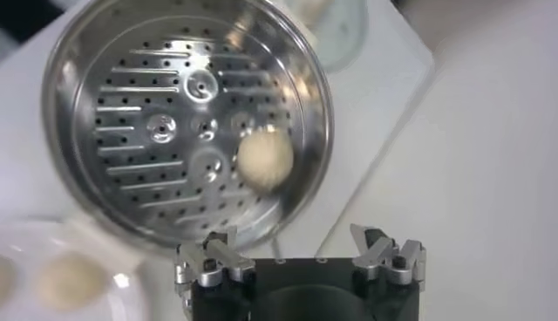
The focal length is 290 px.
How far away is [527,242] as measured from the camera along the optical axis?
1.158ft

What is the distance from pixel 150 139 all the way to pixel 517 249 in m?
0.480

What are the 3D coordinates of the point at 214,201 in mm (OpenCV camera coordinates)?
(-90, 53, 383)

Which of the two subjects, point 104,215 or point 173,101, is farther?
point 173,101

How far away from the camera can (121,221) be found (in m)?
0.329

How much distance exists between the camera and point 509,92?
475 millimetres

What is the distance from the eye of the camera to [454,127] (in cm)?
51.2

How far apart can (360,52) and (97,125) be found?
20.31 inches

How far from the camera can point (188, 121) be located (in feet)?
1.223

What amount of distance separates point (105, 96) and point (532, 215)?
548 millimetres

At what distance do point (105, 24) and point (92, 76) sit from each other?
0.062 metres

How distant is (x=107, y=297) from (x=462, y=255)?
0.507 metres

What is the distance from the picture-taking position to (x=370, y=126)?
61.8 centimetres

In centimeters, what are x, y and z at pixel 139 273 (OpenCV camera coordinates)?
(-21.9, 17.0, 43.3)

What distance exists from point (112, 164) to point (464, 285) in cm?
46.9

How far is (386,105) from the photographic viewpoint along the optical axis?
636 millimetres

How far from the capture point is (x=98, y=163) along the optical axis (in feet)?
1.083

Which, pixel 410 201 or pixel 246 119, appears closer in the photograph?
pixel 246 119

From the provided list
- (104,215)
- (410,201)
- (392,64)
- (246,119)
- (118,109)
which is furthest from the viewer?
(392,64)

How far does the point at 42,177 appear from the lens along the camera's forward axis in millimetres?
407

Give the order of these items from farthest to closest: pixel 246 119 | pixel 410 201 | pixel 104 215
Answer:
pixel 410 201 > pixel 246 119 > pixel 104 215

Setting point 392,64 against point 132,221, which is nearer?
point 132,221

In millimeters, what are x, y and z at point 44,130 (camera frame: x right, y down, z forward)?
(-223, -29, 264)
